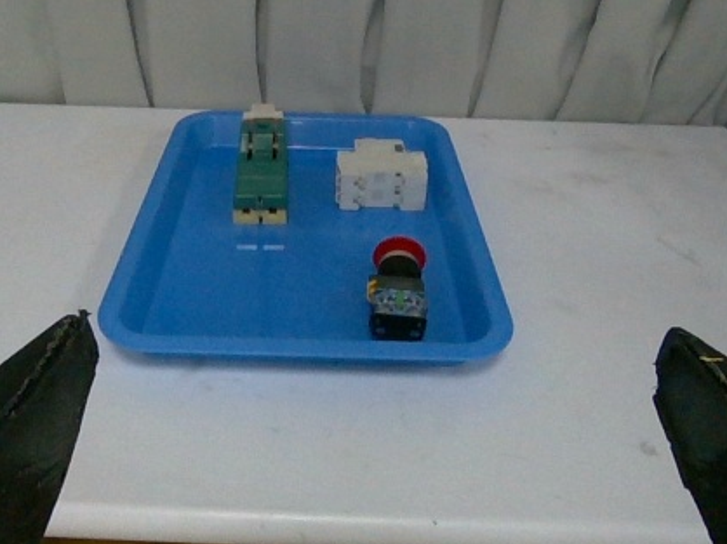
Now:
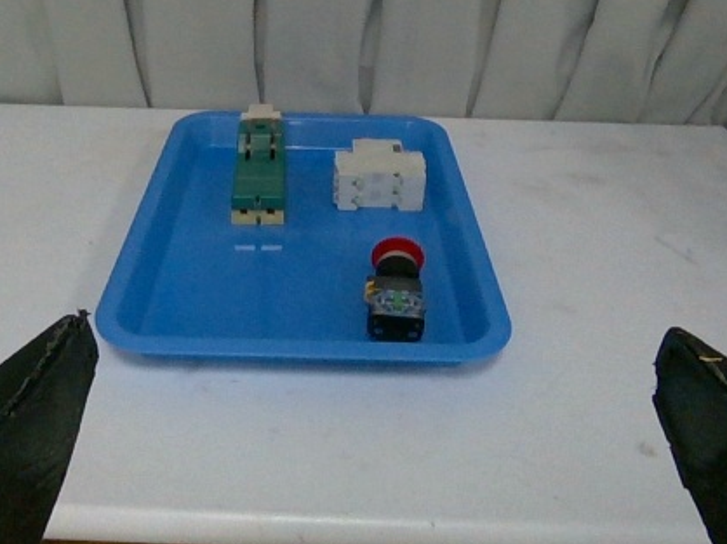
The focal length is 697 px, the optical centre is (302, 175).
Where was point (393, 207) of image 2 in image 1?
[395, 207]
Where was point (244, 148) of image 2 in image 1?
[246, 148]
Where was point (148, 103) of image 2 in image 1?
[150, 102]
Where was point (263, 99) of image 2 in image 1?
[265, 99]
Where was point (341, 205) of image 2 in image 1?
[343, 205]
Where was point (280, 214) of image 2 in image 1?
[283, 214]
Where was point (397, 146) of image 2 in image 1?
[399, 146]
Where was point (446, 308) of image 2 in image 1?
[448, 307]
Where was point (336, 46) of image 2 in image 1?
[338, 46]
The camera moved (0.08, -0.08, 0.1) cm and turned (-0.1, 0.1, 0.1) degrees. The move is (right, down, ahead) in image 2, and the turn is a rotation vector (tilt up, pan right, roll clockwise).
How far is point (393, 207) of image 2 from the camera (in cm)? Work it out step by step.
Match in image 1: (395, 207)
Lens distortion: small
Without the rotation = (395, 207) rotated by (0.1, -0.1, -0.1) degrees = (394, 206)
Disparity in x = 394 - 393 = 1 px, too small to triangulate
Depth ≈ 60.1 cm
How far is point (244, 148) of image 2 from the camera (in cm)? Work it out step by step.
Match in image 1: (246, 148)
Lens distortion: small
Without the rotation = (246, 148) rotated by (0.1, -0.1, -0.1) degrees = (245, 147)
Disparity in x = 245 - 244 = 1 px, too small to triangulate
Depth ≈ 61.3 cm
